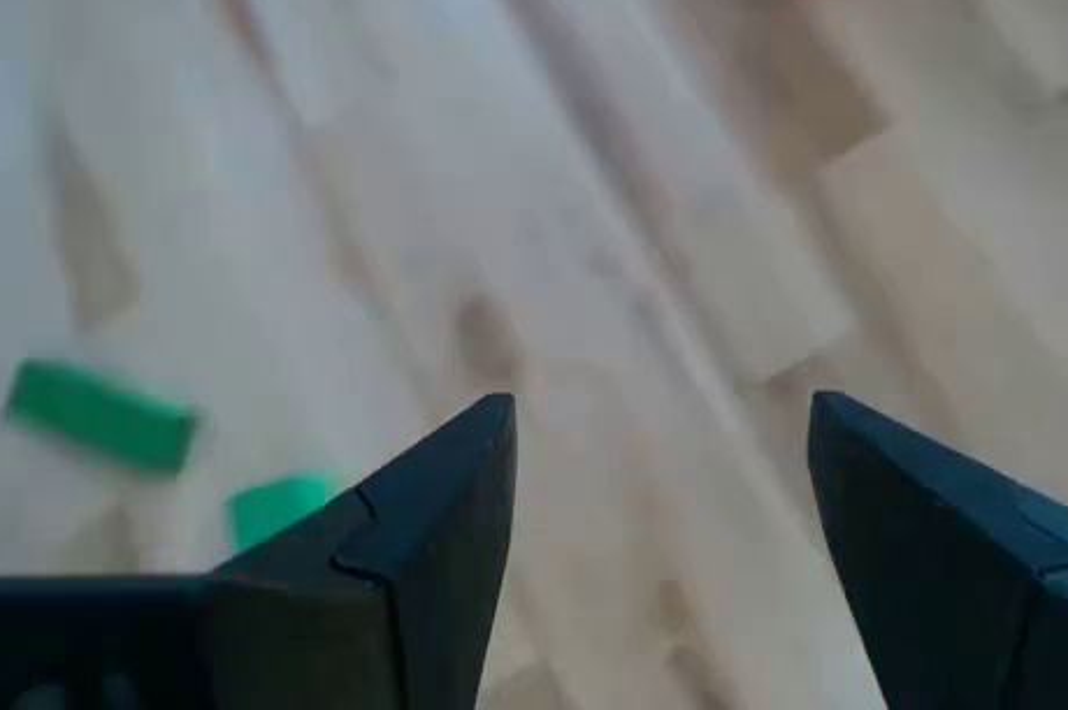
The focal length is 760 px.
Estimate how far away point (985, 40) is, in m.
0.238
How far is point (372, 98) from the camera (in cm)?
28.7
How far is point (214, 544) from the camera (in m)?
0.273
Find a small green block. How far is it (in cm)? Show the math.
Location: (70, 404)
Endpoints: (89, 447), (114, 382)
Apparent span = sqrt((114 - 89)^2 + (447 - 382)^2) = 70 px
Physical span: about 2.5 cm
Distance = focal length * physical span / apparent span = 760 * 2.5 / 70 = 27.1 cm
